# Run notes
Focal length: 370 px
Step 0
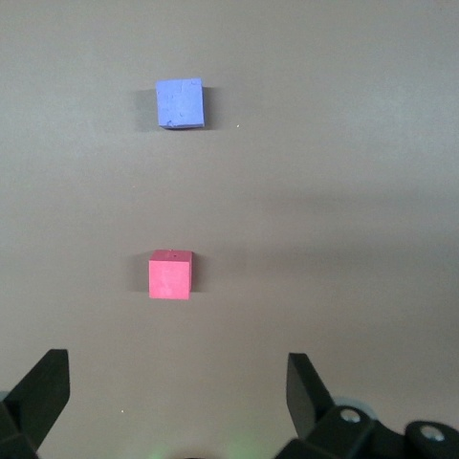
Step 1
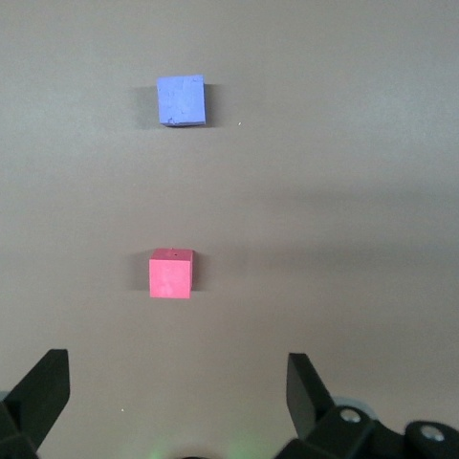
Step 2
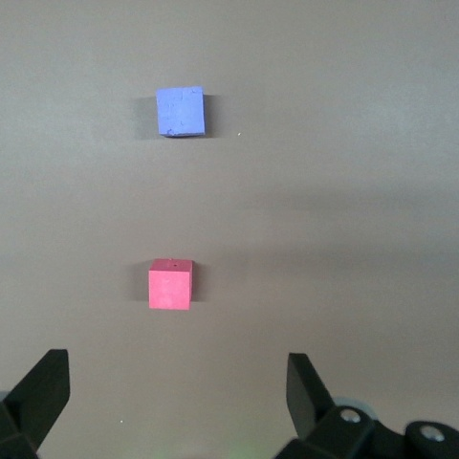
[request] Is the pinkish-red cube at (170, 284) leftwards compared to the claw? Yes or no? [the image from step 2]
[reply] Yes
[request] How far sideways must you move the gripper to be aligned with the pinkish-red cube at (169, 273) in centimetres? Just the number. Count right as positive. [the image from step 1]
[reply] -3.7
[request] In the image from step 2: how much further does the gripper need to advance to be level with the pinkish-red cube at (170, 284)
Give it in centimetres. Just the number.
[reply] 37.4
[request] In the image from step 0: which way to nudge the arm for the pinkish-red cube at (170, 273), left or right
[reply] left
